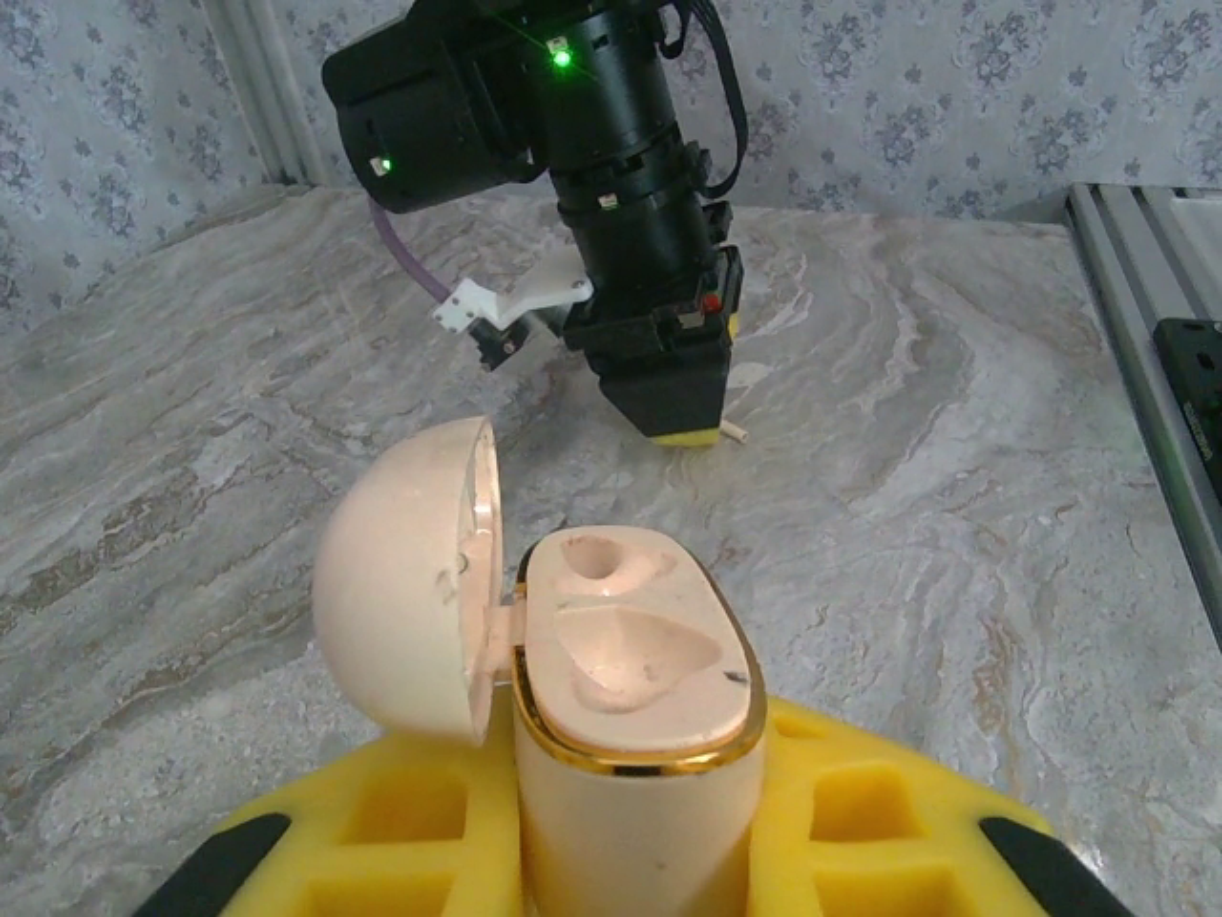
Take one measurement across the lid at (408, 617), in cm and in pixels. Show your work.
Physical size ≈ 2.6 cm
Endpoints: (403, 442), (412, 730)
Size in pixels = √((412 − 403)² + (730 − 442)²) = 288 px
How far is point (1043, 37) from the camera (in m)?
0.502
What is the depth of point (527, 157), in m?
0.274
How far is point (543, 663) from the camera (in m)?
0.063
